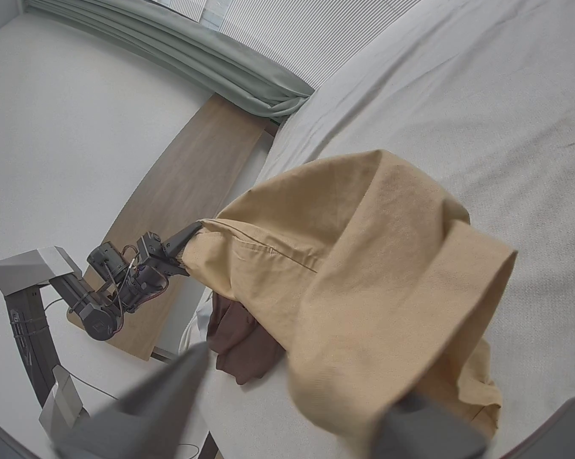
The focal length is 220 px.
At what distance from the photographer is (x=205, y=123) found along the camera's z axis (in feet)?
3.618

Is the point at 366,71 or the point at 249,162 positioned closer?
the point at 366,71

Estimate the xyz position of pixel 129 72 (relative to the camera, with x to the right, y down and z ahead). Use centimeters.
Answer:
(-95.0, -97.3, 96.5)

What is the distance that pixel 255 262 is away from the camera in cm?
24.1

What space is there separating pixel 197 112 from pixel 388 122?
3.612 ft

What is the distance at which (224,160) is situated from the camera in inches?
43.70

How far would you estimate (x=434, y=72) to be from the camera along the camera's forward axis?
0.317m

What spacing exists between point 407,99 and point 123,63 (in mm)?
1599

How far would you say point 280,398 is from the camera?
26.4 centimetres

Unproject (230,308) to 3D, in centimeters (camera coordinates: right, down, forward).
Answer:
(-13.0, 18.3, 47.9)

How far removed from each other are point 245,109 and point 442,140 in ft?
3.963

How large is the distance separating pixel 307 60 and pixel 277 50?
0.613 ft

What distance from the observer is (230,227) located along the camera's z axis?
283mm

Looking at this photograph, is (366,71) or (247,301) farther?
(366,71)

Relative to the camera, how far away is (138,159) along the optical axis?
3.006 feet

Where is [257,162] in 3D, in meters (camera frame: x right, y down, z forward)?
(-0.184, -0.413, 1.312)

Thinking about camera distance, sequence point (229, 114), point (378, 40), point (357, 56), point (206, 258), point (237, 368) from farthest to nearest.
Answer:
point (229, 114)
point (357, 56)
point (378, 40)
point (237, 368)
point (206, 258)

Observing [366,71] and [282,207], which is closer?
[282,207]

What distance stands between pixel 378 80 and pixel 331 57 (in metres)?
0.767

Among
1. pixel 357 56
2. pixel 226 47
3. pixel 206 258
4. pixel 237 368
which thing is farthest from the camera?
pixel 226 47

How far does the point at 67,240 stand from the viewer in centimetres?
66.8

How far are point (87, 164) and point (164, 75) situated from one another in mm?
756

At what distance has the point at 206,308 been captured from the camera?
21.44 inches
